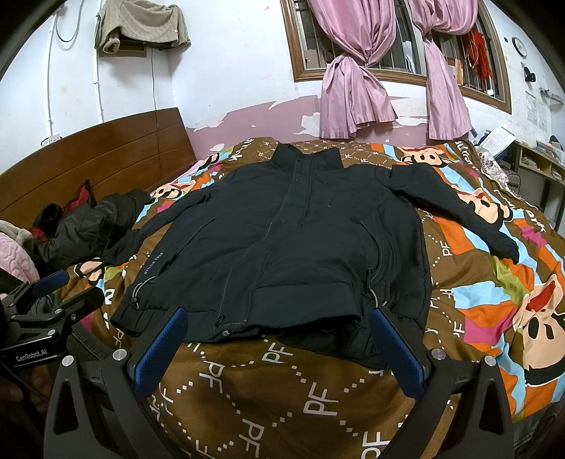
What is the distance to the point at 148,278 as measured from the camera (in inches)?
12.03

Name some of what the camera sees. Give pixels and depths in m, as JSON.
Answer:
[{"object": "large black padded jacket", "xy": [283, 247], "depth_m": 0.245}]

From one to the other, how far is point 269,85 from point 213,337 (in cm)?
147.5

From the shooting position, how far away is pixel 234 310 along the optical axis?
198mm

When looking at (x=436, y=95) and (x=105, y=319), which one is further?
(x=436, y=95)

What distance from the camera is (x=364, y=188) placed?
1.611 feet

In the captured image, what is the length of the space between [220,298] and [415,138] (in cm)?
152.8

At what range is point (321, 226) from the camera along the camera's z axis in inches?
12.00

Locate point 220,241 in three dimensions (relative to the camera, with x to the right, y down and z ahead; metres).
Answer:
(-0.096, -0.007, 0.346)

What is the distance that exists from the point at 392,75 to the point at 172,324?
1.582 metres

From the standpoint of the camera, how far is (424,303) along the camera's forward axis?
0.182m

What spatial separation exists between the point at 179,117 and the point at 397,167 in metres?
1.478

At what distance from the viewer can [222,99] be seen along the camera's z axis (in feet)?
4.062

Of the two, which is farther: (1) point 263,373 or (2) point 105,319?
(2) point 105,319

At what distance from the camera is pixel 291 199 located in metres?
0.522

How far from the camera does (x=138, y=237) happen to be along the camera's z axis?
52.7 centimetres

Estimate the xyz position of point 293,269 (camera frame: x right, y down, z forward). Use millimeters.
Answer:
(14, 22, 201)

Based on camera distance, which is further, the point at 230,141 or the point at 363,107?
the point at 230,141
